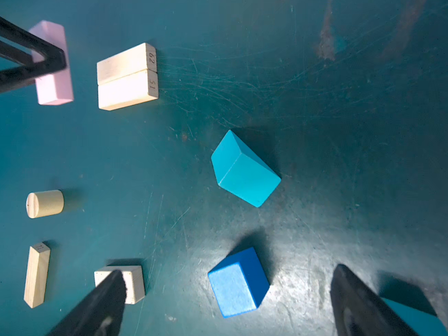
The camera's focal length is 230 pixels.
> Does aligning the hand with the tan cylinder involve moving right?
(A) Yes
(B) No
B
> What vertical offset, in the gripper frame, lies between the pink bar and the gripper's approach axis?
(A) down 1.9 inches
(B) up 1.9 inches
B
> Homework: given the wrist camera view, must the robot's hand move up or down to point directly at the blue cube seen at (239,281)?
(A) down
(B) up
A
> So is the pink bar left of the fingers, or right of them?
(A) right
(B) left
B
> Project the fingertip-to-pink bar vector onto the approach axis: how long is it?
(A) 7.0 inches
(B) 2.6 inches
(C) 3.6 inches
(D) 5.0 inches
D
